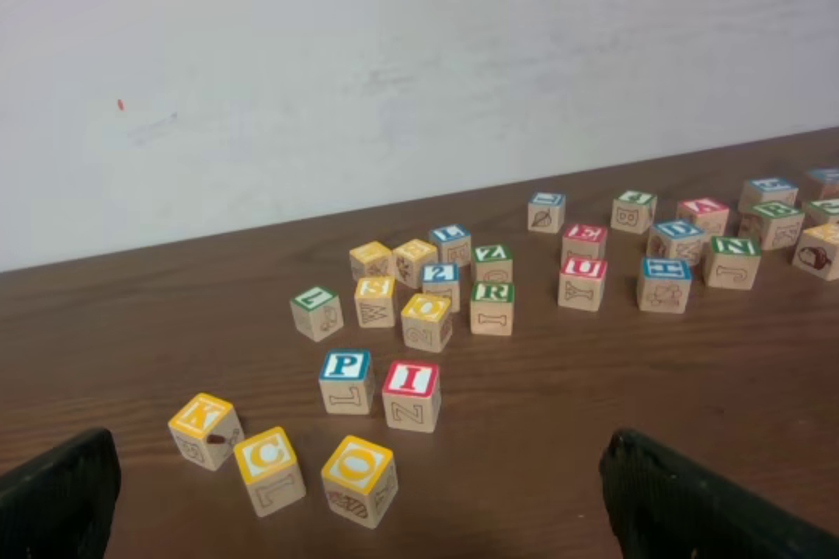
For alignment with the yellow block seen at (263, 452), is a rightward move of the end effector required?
No.
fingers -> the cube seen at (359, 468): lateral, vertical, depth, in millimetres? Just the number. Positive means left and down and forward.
[-3, +131, +122]
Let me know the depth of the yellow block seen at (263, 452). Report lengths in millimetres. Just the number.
279
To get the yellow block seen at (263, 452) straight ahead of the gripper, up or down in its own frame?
down
